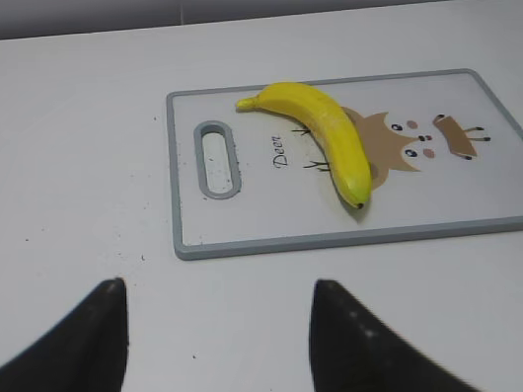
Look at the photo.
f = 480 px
How far ahead along the tool axis is the board at 188,202 from the TCP?
A) 31.1 cm B) 60.0 cm
A)
How far from the tips of my gripper is the banana at 318,135?
A) 37.9 cm B) 58.8 cm
A)
